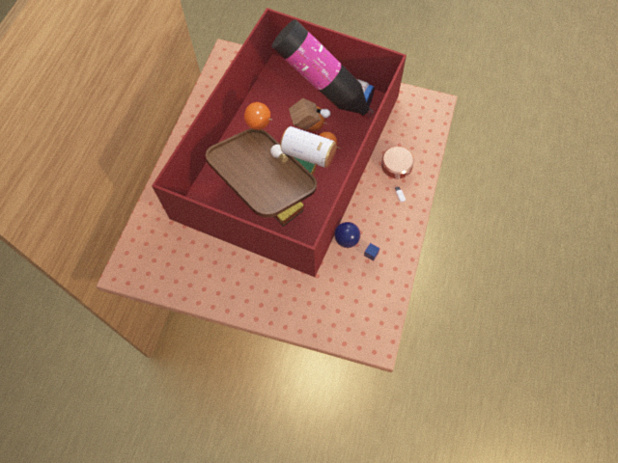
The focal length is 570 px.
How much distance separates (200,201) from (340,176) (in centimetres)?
36.8

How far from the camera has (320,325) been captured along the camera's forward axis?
52.32 inches

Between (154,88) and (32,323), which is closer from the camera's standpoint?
(154,88)

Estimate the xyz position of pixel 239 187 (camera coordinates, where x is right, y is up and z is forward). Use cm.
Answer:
(-16.1, 10.3, 134.1)

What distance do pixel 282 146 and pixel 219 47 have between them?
52.1 cm

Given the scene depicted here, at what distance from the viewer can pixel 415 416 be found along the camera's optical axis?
2038 millimetres

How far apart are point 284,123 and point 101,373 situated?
3.971ft

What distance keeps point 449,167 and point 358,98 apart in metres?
1.14

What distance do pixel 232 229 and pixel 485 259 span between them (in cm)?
132.8

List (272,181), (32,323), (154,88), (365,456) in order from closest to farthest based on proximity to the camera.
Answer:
(272,181), (154,88), (365,456), (32,323)

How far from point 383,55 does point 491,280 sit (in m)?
1.15

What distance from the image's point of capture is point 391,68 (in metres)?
1.52

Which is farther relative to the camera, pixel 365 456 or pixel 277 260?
pixel 365 456

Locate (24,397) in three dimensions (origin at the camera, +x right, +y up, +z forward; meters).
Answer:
(-1.019, -0.598, 2.101)

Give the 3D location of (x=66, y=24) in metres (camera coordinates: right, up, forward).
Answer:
(-0.492, 0.421, 1.183)

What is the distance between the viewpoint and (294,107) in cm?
146.6

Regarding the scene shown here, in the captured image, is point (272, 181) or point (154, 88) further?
point (154, 88)

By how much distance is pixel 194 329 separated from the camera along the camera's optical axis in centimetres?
219.4

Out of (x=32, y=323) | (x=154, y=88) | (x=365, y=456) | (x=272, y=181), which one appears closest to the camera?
(x=272, y=181)

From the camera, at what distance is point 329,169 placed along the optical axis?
4.943ft

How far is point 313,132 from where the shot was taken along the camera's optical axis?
1.56m

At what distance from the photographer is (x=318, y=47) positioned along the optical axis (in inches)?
54.58

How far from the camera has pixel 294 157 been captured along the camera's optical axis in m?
1.40
